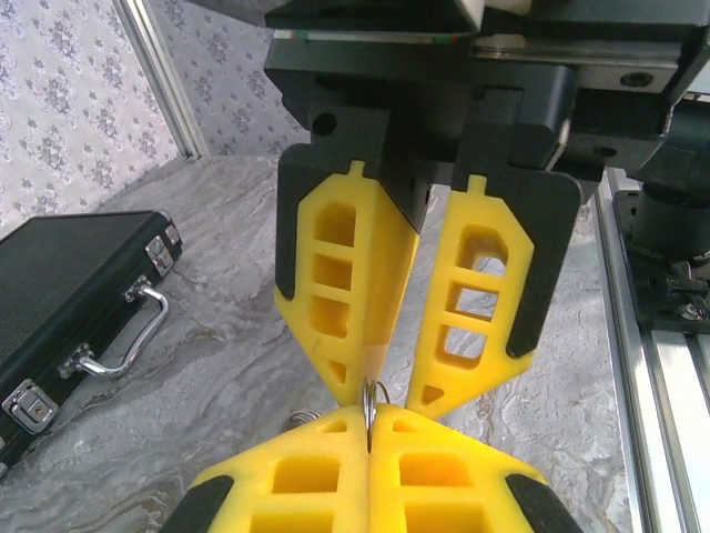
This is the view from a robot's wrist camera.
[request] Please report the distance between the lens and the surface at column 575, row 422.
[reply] Approximately 11 in
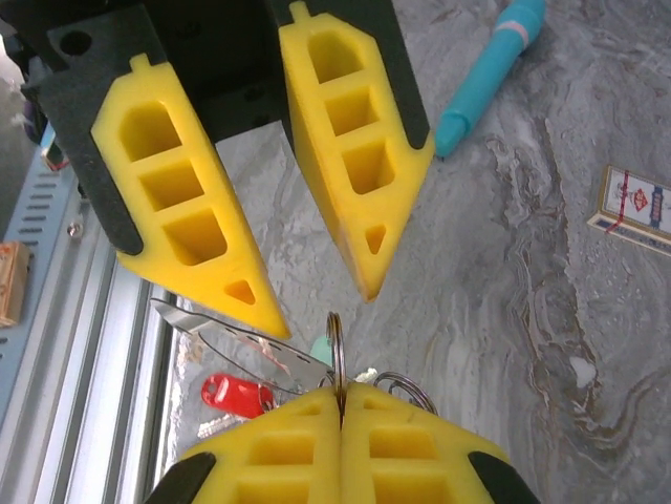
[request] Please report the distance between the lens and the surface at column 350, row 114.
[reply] Approximately 4 in
